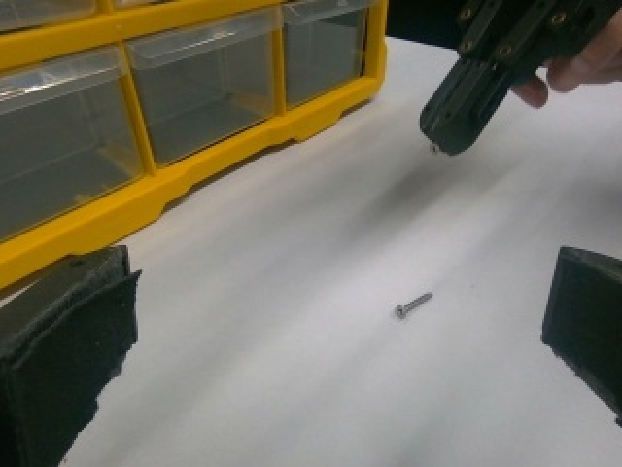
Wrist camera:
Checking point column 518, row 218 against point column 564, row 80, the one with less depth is point column 564, row 80.
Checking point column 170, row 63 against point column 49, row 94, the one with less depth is point column 49, row 94.
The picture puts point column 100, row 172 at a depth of 0.25 m.
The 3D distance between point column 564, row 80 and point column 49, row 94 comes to 0.26 m.
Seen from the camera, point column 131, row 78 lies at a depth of 0.23 m.
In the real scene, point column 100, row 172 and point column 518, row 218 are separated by 0.26 m, point to point.
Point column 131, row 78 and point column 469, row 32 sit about 0.18 m from each other.
